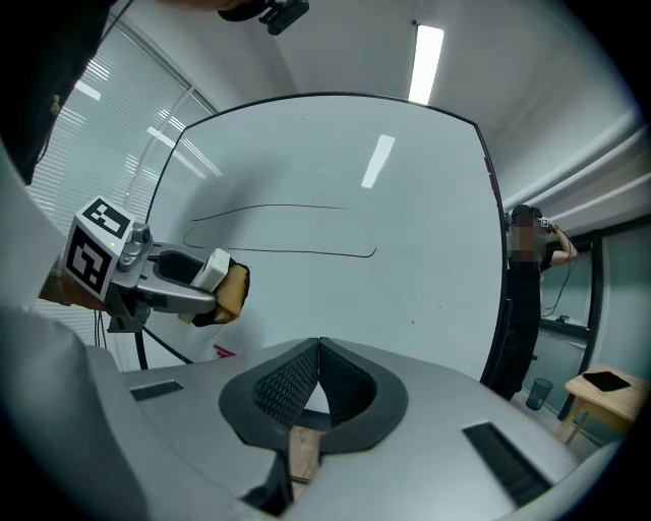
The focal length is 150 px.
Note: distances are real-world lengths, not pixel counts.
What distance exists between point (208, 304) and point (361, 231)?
0.929 ft

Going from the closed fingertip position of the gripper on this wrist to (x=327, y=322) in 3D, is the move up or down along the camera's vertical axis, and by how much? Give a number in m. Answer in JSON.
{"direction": "down", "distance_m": 0.067}

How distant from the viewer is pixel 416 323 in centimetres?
26.5

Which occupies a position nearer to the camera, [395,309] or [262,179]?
[395,309]

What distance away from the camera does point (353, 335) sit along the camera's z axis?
279 mm

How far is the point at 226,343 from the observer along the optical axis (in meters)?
0.312

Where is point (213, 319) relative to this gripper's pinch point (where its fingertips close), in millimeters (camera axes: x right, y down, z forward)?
(-152, 30, 76)

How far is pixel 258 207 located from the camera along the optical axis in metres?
0.329

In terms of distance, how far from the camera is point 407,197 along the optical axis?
29.0cm

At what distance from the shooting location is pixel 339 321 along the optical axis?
0.285 m

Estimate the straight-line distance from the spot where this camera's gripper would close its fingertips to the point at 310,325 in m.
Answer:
0.201

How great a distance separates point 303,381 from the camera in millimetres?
80

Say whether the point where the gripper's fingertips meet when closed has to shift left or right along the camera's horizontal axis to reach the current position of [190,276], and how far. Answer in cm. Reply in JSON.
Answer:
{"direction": "left", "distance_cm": 19.7}

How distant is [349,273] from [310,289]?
3.23 inches

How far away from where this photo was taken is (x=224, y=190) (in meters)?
0.347

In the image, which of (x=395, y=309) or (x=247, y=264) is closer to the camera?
(x=395, y=309)

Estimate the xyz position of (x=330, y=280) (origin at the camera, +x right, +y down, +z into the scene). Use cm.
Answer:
(1.0, 3.8, 29.5)

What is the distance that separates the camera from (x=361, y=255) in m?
0.292

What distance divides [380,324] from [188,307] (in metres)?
0.311

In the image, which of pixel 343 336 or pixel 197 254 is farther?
pixel 197 254

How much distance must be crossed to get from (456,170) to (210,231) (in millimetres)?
646

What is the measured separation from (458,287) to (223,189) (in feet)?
1.999

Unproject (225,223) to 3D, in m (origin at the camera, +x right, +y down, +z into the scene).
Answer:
(-0.248, -0.092, 0.337)

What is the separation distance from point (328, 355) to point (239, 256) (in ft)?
1.033

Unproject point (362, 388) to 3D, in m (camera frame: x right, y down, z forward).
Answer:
(0.018, 0.062, 0.061)
